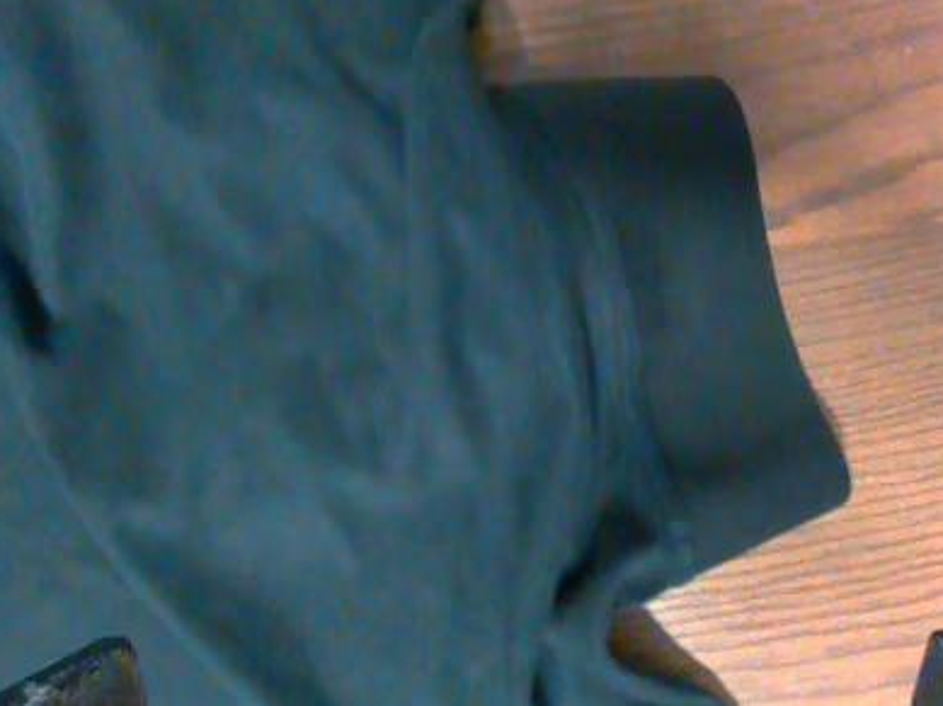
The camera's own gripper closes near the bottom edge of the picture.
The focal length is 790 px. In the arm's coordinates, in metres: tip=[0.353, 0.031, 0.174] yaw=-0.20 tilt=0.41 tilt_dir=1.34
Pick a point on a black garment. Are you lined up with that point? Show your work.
Black garment: pixel (277, 367)
Spot straight below the gripper: (517, 501)
Error right in the picture ≈ -0.085 m
Error up in the picture ≈ 0.046 m
Picture right, in the arm's axes = (cos(yaw), sin(yaw)) = (cos(-0.20), sin(-0.20)) = (0.980, -0.199)
Picture up, in the arm's axes = (-sin(yaw), cos(yaw)) = (0.199, 0.980)
Move = error right · picture right + error up · picture up = -0.085 · (0.980, -0.199) + 0.046 · (0.199, 0.980) = (-0.074, 0.062) m
Goal = tip + move = (0.353, 0.031) + (-0.074, 0.062) = (0.279, 0.093) m
Length of the move = √((-0.074)² + 0.062²) = 0.097 m
Lined up (within 0.02 m)? 0.097 ≥ 0.02, so no
